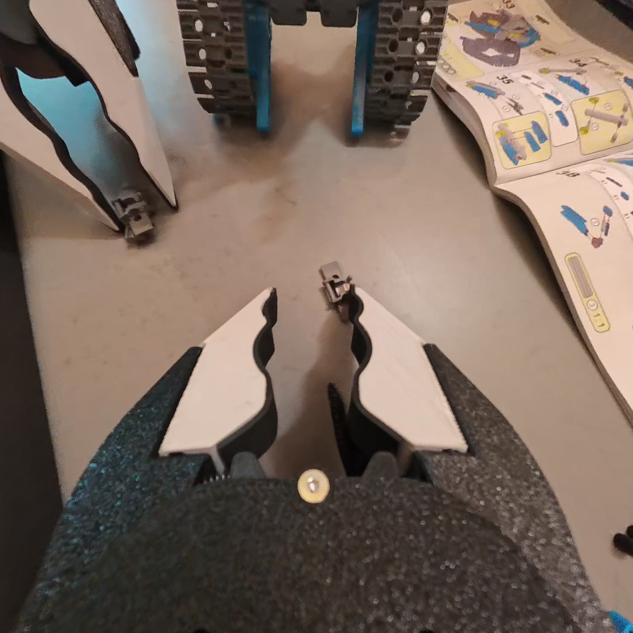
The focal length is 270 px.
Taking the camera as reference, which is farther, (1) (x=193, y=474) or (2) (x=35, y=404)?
(2) (x=35, y=404)

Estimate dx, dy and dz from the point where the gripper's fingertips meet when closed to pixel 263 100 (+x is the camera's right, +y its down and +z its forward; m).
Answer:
(-0.035, -0.132, 0.029)

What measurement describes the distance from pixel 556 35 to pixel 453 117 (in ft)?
0.39

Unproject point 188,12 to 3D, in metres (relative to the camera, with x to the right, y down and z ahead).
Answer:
(-0.073, -0.173, 0.151)

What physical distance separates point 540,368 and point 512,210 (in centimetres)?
10.4

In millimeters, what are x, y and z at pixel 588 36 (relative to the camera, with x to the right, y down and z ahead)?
(227, -234, 222)

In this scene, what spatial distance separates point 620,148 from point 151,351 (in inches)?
13.20

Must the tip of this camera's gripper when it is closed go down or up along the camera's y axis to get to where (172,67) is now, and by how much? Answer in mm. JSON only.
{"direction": "up", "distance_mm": 188}

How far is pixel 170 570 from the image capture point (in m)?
0.04

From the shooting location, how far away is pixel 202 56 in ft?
0.53

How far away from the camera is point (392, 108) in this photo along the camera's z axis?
7.02 inches

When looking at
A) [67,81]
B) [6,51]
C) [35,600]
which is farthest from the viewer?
[67,81]

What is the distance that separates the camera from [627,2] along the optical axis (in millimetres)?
224

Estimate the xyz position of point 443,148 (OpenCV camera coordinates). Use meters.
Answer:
(0.092, -0.122, 0.192)

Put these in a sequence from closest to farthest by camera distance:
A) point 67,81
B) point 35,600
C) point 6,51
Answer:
point 35,600 → point 6,51 → point 67,81

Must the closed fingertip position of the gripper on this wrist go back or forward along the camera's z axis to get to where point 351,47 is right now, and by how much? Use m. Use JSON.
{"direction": "forward", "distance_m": 0.069}

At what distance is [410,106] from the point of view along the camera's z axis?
17.5 cm

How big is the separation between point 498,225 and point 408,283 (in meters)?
0.07

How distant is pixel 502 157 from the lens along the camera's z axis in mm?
176

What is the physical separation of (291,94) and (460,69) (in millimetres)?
129

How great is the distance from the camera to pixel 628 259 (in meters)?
0.16

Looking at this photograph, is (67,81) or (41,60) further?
(67,81)

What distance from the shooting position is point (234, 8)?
14.9 cm

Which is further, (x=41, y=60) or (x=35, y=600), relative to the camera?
(x=41, y=60)

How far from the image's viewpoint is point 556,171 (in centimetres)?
18.0

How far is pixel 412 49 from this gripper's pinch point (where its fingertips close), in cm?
15.1

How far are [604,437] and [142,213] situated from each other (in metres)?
0.29
